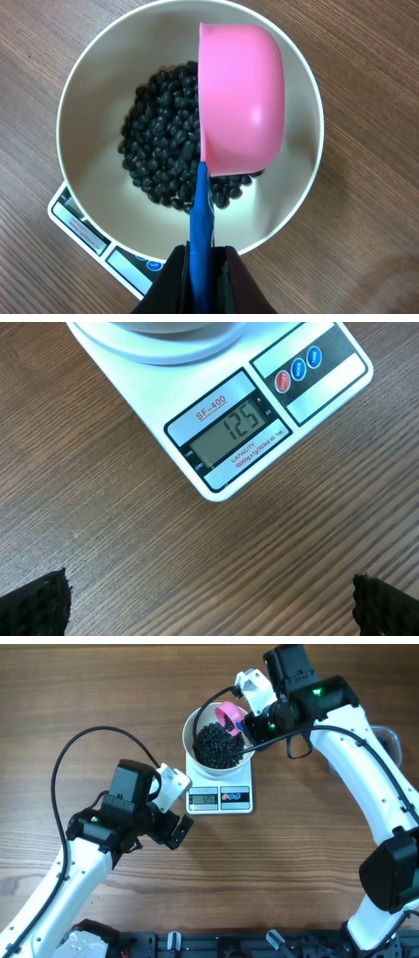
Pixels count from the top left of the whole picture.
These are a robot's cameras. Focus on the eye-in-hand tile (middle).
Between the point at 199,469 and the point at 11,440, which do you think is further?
the point at 11,440

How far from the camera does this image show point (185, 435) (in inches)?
7.75

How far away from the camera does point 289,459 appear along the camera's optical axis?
218mm

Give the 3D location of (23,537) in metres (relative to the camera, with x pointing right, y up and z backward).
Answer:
(-0.125, -0.040, -0.208)

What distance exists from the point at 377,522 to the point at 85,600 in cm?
20.8

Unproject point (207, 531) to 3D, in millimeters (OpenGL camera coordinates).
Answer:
(-1, -36, -210)

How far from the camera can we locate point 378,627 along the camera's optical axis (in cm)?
8.4

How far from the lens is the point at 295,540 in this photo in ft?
0.690

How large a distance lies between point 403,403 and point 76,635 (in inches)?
11.18

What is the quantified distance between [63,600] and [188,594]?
12.2 centimetres

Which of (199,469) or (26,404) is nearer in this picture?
(199,469)

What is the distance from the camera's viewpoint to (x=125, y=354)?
7.58 inches

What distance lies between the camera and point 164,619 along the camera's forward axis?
0.203m

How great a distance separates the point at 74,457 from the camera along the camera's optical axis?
216mm

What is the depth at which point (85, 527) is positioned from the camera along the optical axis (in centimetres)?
21.0

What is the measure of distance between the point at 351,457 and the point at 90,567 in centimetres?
19.8

